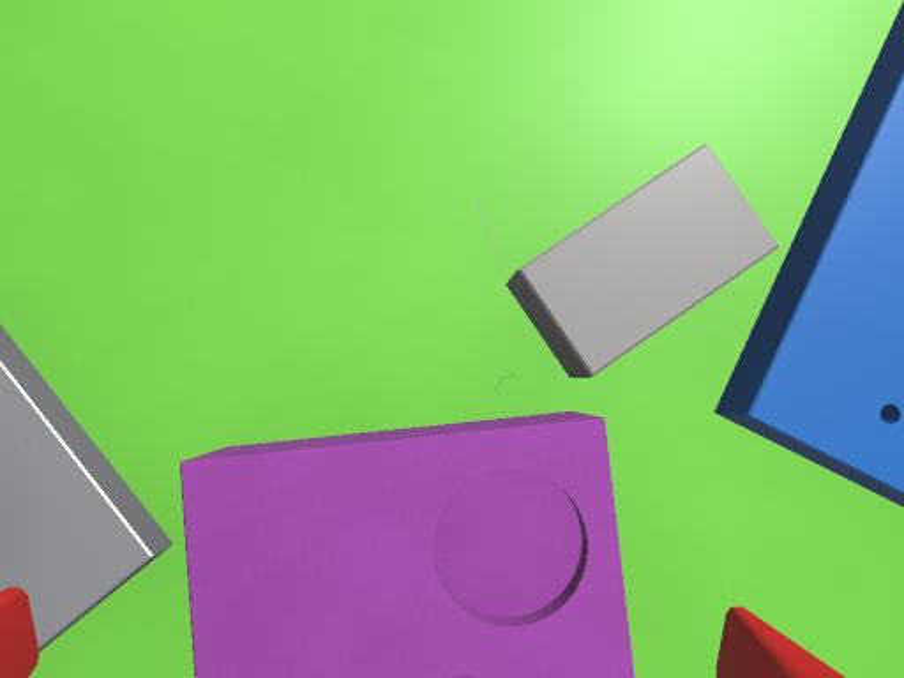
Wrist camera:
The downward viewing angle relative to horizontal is 86°.
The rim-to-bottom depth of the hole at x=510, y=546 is 0.6 centimeters.
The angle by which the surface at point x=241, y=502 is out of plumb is 90°.
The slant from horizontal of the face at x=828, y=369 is 0°.
